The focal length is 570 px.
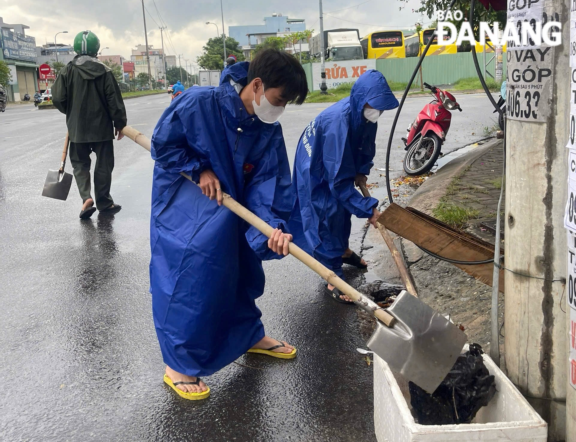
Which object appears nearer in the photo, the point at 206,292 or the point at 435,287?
the point at 206,292

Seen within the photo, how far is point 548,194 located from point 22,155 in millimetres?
11367

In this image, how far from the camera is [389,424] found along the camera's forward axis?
2174 millimetres

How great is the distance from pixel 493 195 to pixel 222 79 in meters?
3.73

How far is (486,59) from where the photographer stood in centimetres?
3061

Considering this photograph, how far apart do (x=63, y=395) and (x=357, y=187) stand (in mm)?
2638

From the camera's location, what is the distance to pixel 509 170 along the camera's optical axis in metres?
2.23

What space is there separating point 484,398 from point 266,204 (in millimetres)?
1362

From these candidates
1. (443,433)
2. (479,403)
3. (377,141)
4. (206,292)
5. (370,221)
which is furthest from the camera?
(377,141)

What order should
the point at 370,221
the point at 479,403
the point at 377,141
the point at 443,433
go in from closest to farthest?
the point at 443,433
the point at 479,403
the point at 370,221
the point at 377,141

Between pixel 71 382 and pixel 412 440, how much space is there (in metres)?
1.97

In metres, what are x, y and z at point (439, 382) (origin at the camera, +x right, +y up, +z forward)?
(0.60, -0.64, 2.29)

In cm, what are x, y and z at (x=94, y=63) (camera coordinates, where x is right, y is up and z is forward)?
(-217, 177, 643)

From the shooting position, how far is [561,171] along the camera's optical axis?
2.05m

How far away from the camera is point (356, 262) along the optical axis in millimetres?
4785

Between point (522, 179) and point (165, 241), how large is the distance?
1687 millimetres

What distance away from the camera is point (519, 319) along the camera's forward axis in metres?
2.26

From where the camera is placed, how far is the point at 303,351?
3.42m

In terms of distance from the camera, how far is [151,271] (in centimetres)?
301

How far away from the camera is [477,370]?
7.72ft

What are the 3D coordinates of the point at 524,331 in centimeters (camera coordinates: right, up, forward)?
(93, -43, 225)

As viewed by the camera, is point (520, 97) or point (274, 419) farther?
point (274, 419)

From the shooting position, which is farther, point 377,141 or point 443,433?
point 377,141
